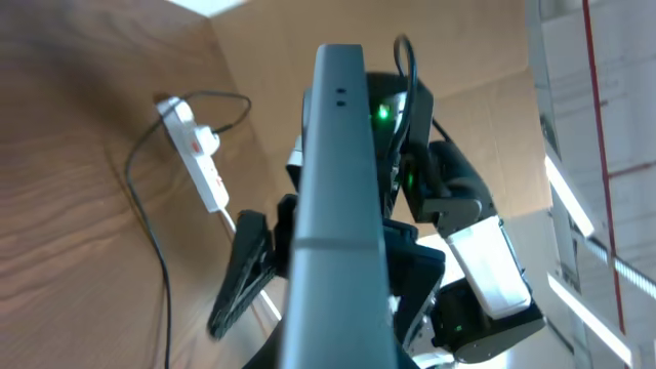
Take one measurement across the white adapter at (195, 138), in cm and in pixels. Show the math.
True span ≈ 20.6 cm
Edge pixels: (174, 97), (227, 201)
Span in the image = √((227 - 174)² + (201 - 97)²) = 117 px
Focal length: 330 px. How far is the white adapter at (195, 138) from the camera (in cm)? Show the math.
Distance = focal length · true span / span in the image = 330 · 20.6 / 117 = 58.1 cm
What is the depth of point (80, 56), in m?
0.419
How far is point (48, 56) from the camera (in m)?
0.373
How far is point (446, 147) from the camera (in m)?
0.336
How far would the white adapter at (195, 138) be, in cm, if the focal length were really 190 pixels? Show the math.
Distance = focal length · true span / span in the image = 190 · 20.6 / 117 = 33.5 cm
